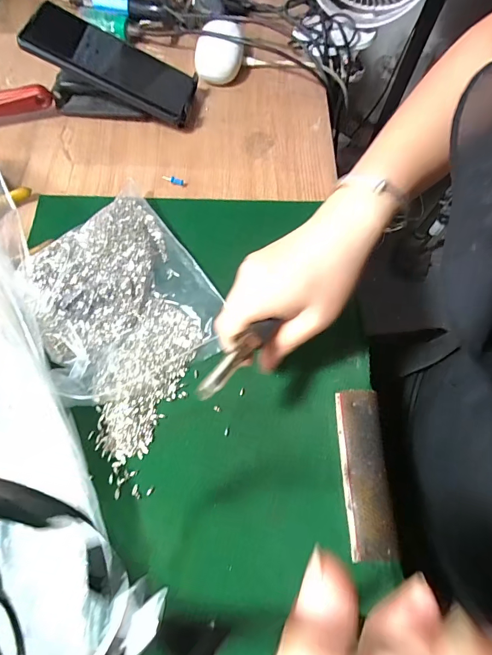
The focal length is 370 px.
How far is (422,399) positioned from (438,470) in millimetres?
70

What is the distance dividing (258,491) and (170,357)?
0.13 metres

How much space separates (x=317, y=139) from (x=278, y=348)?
0.29m

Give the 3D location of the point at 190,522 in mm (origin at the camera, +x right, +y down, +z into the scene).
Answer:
(-40, 140, 264)

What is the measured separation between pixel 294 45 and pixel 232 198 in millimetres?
249

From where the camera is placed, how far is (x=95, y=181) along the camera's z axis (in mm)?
390

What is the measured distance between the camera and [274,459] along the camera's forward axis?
0.927 feet

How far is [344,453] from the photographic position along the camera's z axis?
0.28 meters

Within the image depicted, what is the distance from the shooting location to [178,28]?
474 millimetres

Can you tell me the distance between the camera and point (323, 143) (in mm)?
410

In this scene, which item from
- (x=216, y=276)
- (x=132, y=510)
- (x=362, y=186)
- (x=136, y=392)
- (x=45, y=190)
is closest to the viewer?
(x=362, y=186)

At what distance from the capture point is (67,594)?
0.24m

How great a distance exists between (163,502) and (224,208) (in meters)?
0.28

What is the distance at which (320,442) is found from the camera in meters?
0.29

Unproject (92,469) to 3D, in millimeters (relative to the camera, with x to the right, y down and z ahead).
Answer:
(-115, 106, 274)

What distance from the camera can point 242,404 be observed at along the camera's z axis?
0.30 metres

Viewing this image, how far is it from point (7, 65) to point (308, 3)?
0.39m

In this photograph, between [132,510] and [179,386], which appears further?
[179,386]

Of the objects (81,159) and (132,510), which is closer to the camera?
(132,510)

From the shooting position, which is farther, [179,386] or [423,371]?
[423,371]

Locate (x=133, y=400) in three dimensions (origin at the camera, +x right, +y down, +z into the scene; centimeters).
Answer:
(-8.9, 5.8, 29.1)

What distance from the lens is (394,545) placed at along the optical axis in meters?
0.26

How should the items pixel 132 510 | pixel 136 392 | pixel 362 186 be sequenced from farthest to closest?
pixel 136 392 > pixel 132 510 > pixel 362 186
